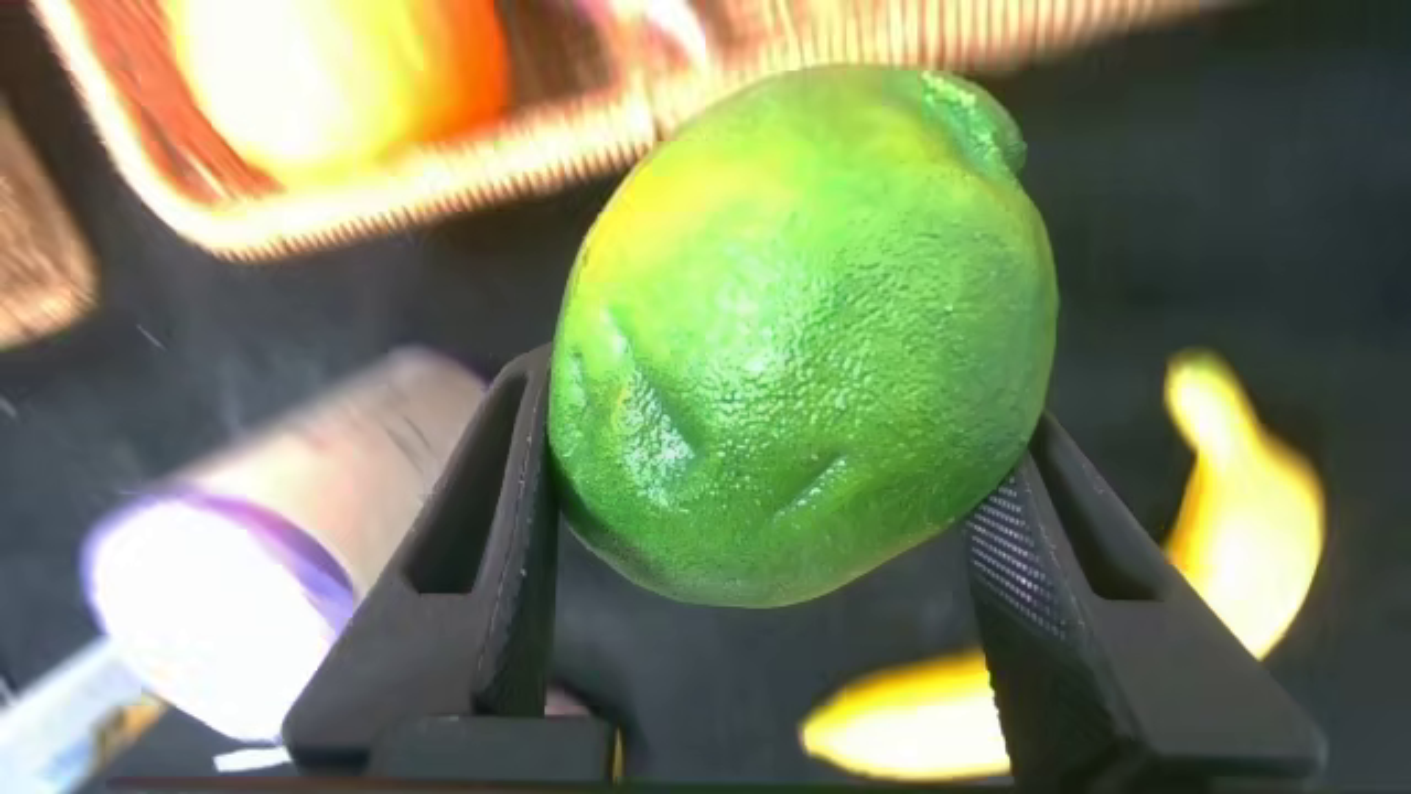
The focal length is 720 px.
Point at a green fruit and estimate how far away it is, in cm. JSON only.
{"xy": [805, 342], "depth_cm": 8.1}
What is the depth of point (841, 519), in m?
0.092
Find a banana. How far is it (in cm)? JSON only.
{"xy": [905, 726], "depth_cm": 24.6}
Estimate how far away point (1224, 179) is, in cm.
19.1
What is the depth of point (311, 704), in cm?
7.3
